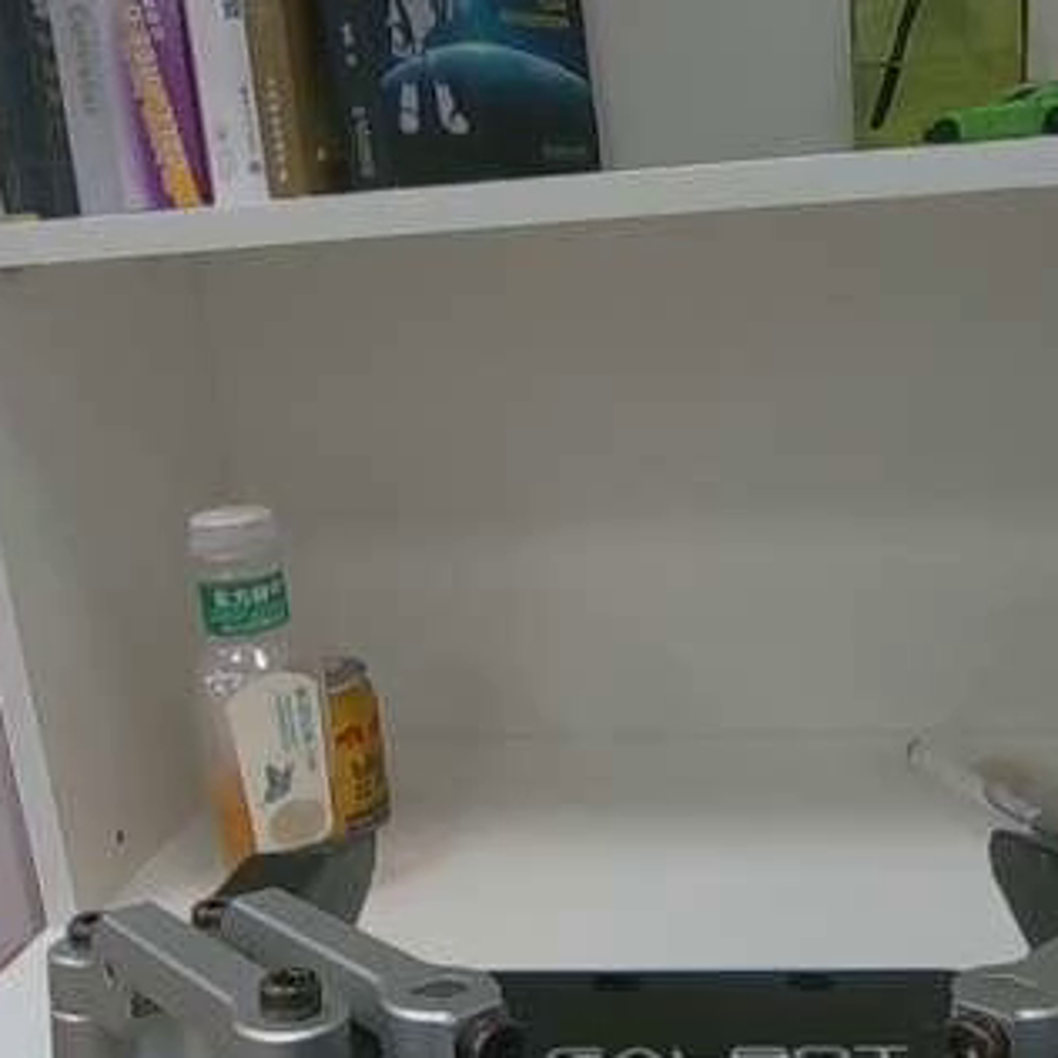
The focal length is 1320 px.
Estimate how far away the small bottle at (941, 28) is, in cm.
64.5
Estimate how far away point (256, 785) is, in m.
0.62
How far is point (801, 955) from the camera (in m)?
0.58
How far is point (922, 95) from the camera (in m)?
0.67
